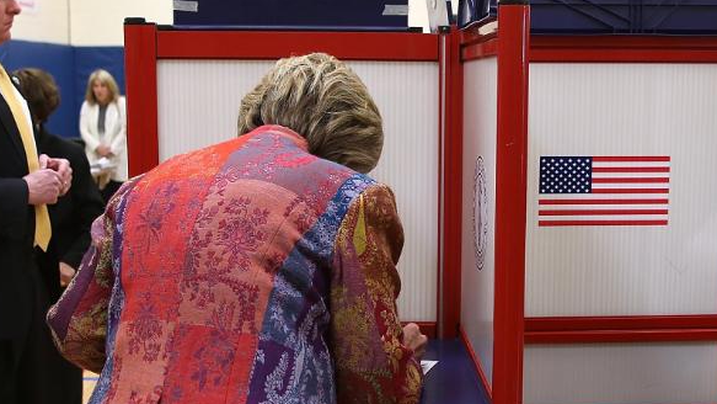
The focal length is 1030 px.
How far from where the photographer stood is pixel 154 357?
1.38m

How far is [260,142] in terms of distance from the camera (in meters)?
1.47

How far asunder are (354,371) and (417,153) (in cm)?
83

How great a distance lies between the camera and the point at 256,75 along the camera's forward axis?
7.03 feet

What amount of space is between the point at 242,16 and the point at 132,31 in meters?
0.23

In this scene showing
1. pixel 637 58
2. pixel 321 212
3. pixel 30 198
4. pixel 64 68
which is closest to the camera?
pixel 321 212

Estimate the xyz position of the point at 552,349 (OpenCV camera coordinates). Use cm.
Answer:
(39, 29, 204)

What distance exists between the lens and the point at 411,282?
2.24 meters

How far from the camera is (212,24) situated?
2174 mm

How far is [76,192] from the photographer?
10.0ft

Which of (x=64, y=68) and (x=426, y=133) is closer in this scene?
(x=426, y=133)

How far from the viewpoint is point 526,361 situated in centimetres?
204

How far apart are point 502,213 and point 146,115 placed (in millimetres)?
914

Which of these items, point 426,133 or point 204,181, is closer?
point 204,181

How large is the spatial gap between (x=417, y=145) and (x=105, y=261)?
34.5 inches

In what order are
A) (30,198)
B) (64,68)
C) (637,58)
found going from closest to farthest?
(637,58) → (30,198) → (64,68)

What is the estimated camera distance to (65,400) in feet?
10.3

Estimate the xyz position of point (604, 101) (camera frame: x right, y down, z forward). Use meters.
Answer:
(0.47, -0.19, 1.98)

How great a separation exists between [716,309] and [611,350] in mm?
221

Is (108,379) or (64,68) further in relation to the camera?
(64,68)

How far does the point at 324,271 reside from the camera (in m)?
1.41

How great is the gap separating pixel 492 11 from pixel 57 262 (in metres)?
1.66

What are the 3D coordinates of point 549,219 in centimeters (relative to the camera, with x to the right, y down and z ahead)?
(37, 3, 200)
